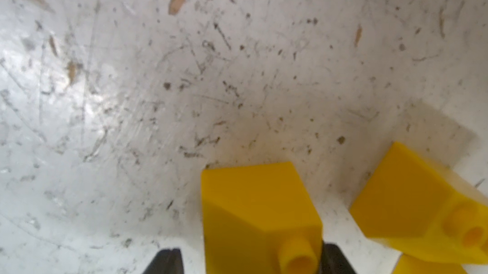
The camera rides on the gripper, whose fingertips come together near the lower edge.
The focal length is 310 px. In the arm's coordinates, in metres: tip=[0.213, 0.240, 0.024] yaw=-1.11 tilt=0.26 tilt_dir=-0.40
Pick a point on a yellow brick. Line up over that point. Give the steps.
Yellow brick: pixel (252, 228)
Spot straight below the gripper: (244, 268)
Error right in the image ~ -0.001 m
Error up in the image ~ 0.024 m
Image right, in the arm's axes = (cos(yaw), sin(yaw)) = (cos(-1.11), sin(-1.11)) = (0.445, -0.896)
Image up, in the arm's axes = (-sin(yaw), cos(yaw)) = (0.896, 0.445)
Move = error right * image right + error up * image up = -0.001 * (0.445, -0.896) + 0.024 * (0.896, 0.445) = (0.021, 0.012) m
Target = tip + move = (0.213, 0.240) + (0.021, 0.012) = (0.234, 0.252) m
Length of the move = sqrt(0.021**2 + 0.012**2) = 0.024 m
Lined up already (within 0.02 m)? 0.024 >= 0.02, so no
